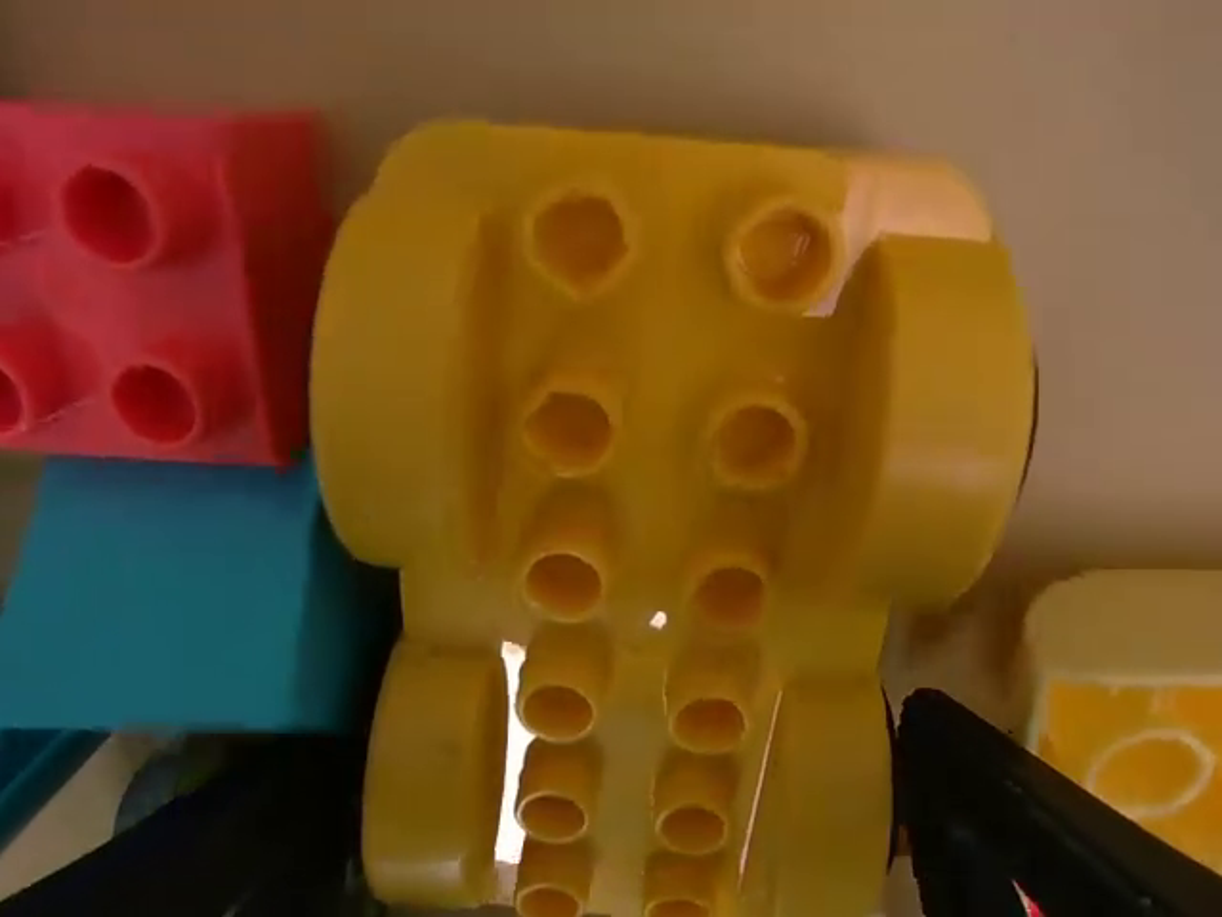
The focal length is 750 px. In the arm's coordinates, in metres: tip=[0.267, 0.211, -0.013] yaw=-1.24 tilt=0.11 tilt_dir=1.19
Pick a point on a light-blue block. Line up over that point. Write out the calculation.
Light-blue block: at (184, 597)
Going straight down, the gripper lands at: (631, 736)
Gap right in the picture ~ -0.041 m
Gap up in the picture ~ 0.029 m
Picture right, in the arm's axes = (cos(yaw), sin(yaw)) = (cos(-1.24), sin(-1.24)) = (0.325, -0.946)
Picture up, in the arm's axes = (-sin(yaw), cos(yaw)) = (0.946, 0.325)
Move = gap right * picture right + gap up * picture up = -0.041 * (0.325, -0.946) + 0.029 * (0.946, 0.325) = (0.014, 0.048) m
New position = tip + move = (0.267, 0.211) + (0.014, 0.048) = (0.281, 0.259) m
Distance to move = sqrt(0.014**2 + 0.048**2) = 0.050 m
Already lined up (within 0.02 m)? 0.050 >= 0.02, so no
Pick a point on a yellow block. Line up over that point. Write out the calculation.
Yellow block: at (663, 402)
Going straight down, the gripper lands at: (631, 736)
Gap right in the picture ~ 0.005 m
Gap up in the picture ~ 0.048 m
Picture right, in the arm's axes = (cos(yaw), sin(yaw)) = (cos(-1.24), sin(-1.24)) = (0.325, -0.946)
Picture up, in the arm's axes = (-sin(yaw), cos(yaw)) = (0.946, 0.325)
Move = gap right * picture right + gap up * picture up = 0.005 * (0.325, -0.946) + 0.048 * (0.946, 0.325) = (0.047, 0.011) m
New position = tip + move = (0.267, 0.211) + (0.047, 0.011) = (0.314, 0.222) m
Distance to move = sqrt(0.047**2 + 0.011**2) = 0.048 m
Already lined up (within 0.02 m)? 0.048 >= 0.02, so no
